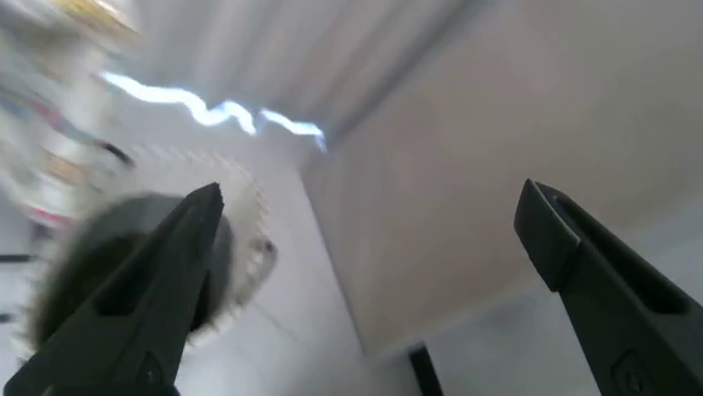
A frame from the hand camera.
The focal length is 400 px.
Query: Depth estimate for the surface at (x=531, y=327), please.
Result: Approx. 114.3 centimetres.
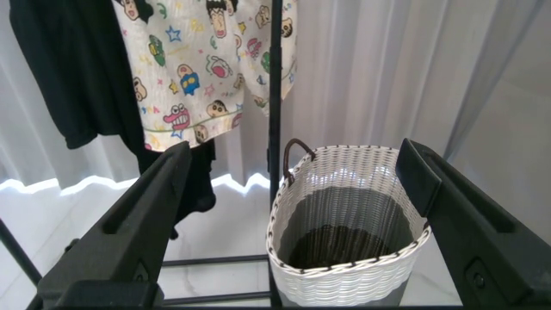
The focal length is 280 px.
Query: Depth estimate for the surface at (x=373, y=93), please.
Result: Approx. 138.2 centimetres.
